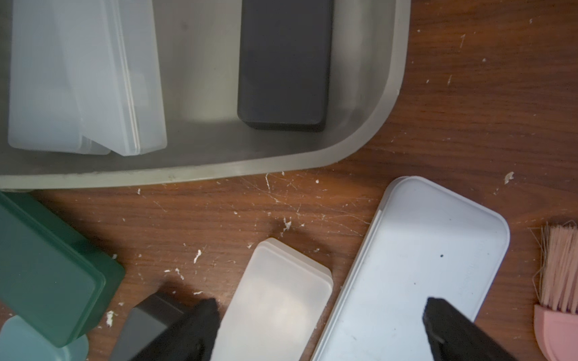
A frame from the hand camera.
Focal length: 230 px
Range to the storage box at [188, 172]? The camera is 14.4 centimetres from the storage box at [188, 172].
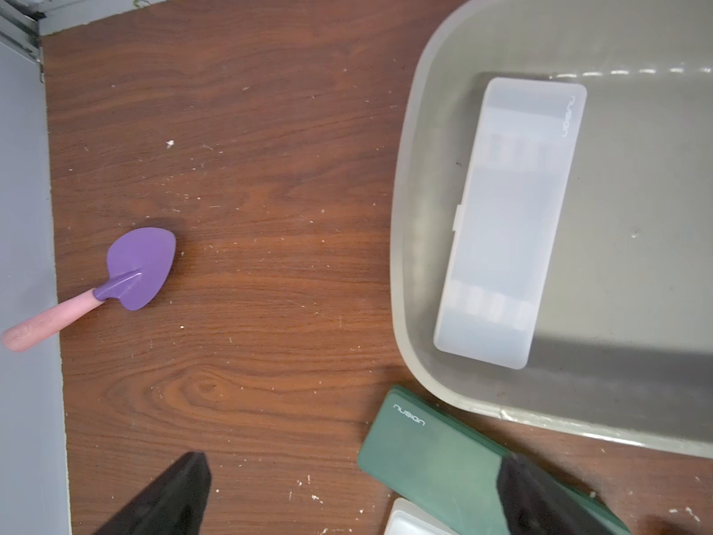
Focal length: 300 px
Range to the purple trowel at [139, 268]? The camera is 30.6 centimetres from the purple trowel at [139, 268].
